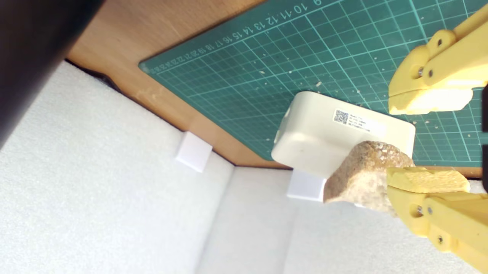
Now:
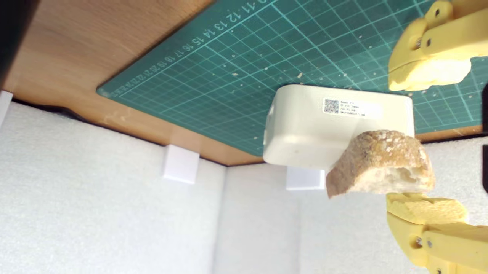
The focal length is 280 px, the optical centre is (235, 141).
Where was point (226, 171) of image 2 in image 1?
[233, 170]
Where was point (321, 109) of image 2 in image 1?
[332, 117]
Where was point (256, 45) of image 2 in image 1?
[286, 49]
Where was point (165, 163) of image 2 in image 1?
[180, 146]
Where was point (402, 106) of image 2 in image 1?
[405, 131]
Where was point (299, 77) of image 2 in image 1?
[317, 86]
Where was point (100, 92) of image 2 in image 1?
[141, 66]
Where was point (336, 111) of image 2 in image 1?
[344, 122]
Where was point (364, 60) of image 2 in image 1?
[376, 81]
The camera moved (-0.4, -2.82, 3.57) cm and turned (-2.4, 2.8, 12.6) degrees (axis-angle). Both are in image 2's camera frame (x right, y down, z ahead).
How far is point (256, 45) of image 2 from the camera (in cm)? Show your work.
Same point in image 1: (286, 49)
Lens distortion: small
With the camera's turn undone = (286, 49) rotated by (2.4, -2.8, -12.6) degrees = (250, 29)
Parallax in y = 29 − 45 = -16 px
Pixels from centre = 29 − 141 = -112 px
Depth = (focal length × move down − pixels from centre × move ahead) ÷ parallax = (280 × (-2.82) − (-112) × 3.57) ÷ (-16) = (-789.6 − (-399.84)) ÷ (-16) = -389.76 ÷ (-16) = 24.4 cm
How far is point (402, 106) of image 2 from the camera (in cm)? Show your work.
Same point in image 1: (405, 131)
Lens distortion: small
With the camera's turn undone = (405, 131) rotated by (2.4, -2.8, -12.6) degrees = (380, 85)
Parallax in x = 380 − 402 = -22 px
Pixels from centre = 380 − 235 = 145 px
Depth = (focal length × move right − pixels from centre × move ahead) ÷ parallax = (280 × (-0.4) − 145 × 3.57) ÷ (-22) = (-112 − 517.65) ÷ (-22) = -629.65 ÷ (-22) = 28.6 cm
